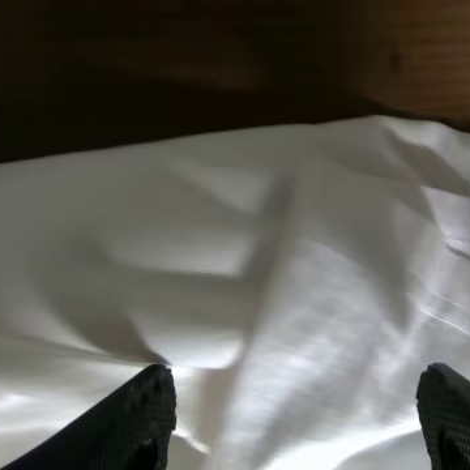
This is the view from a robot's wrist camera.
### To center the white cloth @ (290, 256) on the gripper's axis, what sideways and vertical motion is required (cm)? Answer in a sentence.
To aim the arm at the white cloth, jog it 0.1cm left and 1.4cm up.

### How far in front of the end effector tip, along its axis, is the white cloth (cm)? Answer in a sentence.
The forward offset of the white cloth from the gripper's fingertips along the tool axis is 3.4cm.

